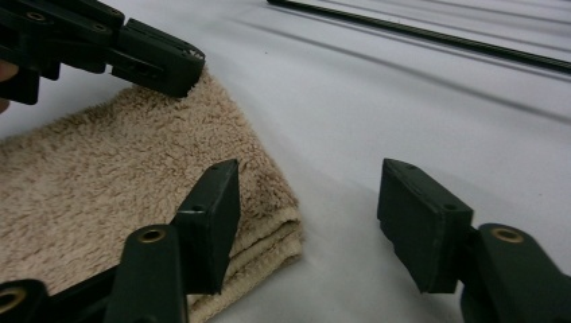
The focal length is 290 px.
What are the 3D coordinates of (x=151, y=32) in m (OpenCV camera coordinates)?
(-0.066, -0.064, 0.144)

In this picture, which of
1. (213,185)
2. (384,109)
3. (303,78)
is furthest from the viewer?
(303,78)

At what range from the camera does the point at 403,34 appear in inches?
6.36

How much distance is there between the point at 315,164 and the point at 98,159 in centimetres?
9.9

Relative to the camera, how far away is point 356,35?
0.556 feet

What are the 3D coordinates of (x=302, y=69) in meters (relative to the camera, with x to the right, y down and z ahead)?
(0.010, -0.053, 0.166)

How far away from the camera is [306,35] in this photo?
0.180 metres

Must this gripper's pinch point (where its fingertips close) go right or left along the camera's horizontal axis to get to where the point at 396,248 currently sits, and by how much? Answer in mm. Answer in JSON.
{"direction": "right", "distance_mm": 30}

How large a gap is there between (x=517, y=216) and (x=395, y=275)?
0.160 feet

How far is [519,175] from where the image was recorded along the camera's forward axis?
0.110m

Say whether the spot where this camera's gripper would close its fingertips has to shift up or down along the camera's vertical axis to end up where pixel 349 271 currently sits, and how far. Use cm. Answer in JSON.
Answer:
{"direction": "down", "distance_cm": 3.2}

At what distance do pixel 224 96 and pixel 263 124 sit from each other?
26 millimetres

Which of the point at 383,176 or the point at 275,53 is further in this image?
the point at 275,53

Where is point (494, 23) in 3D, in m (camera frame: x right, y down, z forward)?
(0.109, -0.072, 0.150)

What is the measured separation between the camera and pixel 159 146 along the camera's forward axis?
128 millimetres

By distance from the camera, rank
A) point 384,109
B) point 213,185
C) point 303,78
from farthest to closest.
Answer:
point 303,78
point 384,109
point 213,185

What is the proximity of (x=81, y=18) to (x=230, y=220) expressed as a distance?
0.112 m

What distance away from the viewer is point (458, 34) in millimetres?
152

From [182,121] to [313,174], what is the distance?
6.4 centimetres

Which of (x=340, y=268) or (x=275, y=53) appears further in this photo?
(x=275, y=53)

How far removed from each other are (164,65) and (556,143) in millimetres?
172

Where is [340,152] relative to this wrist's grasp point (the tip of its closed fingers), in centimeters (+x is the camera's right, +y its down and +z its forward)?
(1.6, -1.3, 2.1)

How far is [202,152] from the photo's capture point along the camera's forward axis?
0.384ft

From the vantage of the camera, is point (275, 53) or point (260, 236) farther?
point (275, 53)

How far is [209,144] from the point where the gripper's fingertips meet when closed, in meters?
0.043

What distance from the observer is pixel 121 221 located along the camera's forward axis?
105mm

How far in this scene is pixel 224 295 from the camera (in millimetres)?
95
